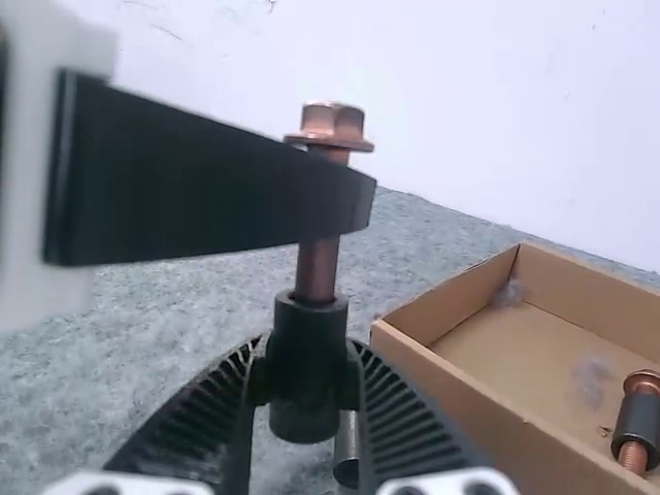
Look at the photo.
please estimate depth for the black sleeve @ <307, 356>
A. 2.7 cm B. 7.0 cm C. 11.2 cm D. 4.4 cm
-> C.
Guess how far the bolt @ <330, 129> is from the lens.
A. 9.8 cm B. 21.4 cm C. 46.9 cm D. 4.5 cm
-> A.
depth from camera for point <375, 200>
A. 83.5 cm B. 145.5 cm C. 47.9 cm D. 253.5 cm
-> C.
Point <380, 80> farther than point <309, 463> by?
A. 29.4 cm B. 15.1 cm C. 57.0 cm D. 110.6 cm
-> A.
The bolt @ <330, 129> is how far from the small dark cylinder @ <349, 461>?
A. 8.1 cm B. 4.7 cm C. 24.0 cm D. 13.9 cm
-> D.
